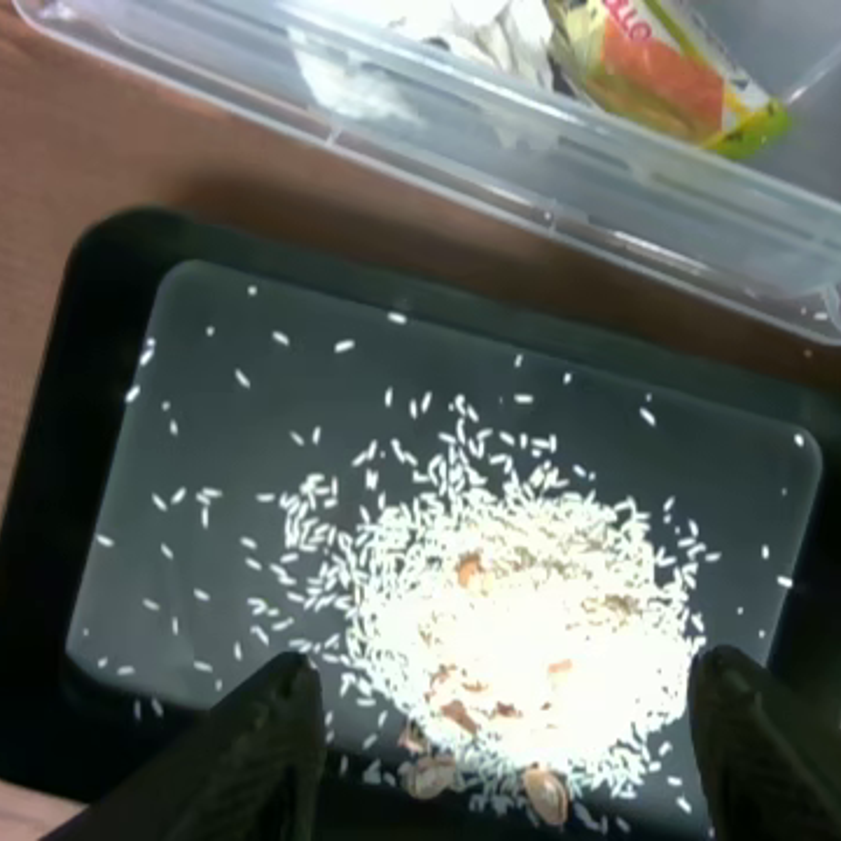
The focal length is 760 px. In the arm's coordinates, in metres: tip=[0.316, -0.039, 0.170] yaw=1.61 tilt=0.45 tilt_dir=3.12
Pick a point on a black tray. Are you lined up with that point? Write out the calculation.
Black tray: pixel (781, 463)
Going straight down, the gripper lands at: (479, 514)
Offset right in the image ≈ 0.109 m
Offset up in the image ≈ 0.020 m
Image right, in the arm's axes = (cos(yaw), sin(yaw)) = (cos(1.61), sin(1.61)) = (-0.039, 0.999)
Image up, in the arm's axes = (-sin(yaw), cos(yaw)) = (-0.999, -0.039)
Move = offset right × image right + offset up × image up = 0.109 × (-0.039, 0.999) + 0.020 × (-0.999, -0.039) = (-0.024, 0.108) m
Target = tip + move = (0.316, -0.039) + (-0.024, 0.108) = (0.292, 0.069) m
Distance to move = √((-0.024)² + 0.108²) = 0.111 m
Lined up (within 0.02 m)? 0.111 ≥ 0.02, so no
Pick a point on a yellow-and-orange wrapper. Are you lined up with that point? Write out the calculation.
Yellow-and-orange wrapper: pixel (636, 50)
Going straight down, the gripper lands at: (479, 514)
Offset right in the image ≈ 0.051 m
Offset up in the image ≈ 0.159 m
Image right, in the arm's axes = (cos(yaw), sin(yaw)) = (cos(1.61), sin(1.61)) = (-0.039, 0.999)
Image up, in the arm's axes = (-sin(yaw), cos(yaw)) = (-0.999, -0.039)
Move = offset right × image right + offset up × image up = 0.051 × (-0.039, 0.999) + 0.159 × (-0.999, -0.039) = (-0.161, 0.045) m
Target = tip + move = (0.316, -0.039) + (-0.161, 0.045) = (0.155, 0.006) m
Distance to move = √((-0.161)² + 0.045²) = 0.167 m
Lined up (within 0.02 m)? 0.167 ≥ 0.02, so no
